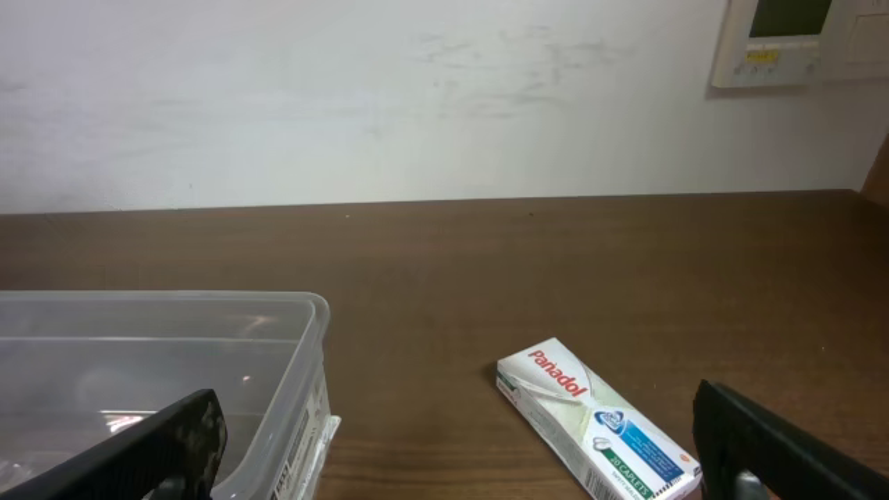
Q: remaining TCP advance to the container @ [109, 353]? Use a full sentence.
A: The forward distance from the fingertips along the gripper's axis to the container @ [109, 353] is 16.4 cm.
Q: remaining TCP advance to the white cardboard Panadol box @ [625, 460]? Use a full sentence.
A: The forward distance from the fingertips along the gripper's axis to the white cardboard Panadol box is 9.8 cm.
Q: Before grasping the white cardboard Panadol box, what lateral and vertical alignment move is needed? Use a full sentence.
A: The gripper is lined up with the white cardboard Panadol box once it moves 9.8 cm right and 12.9 cm down.
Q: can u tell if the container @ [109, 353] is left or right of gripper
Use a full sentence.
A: With respect to the fingers, the container @ [109, 353] is located on the left.
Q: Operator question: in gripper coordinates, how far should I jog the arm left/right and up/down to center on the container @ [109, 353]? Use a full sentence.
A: The in-plane displacement from the gripper axis to the container @ [109, 353] amounts to 21.8 cm left and 11.3 cm down.
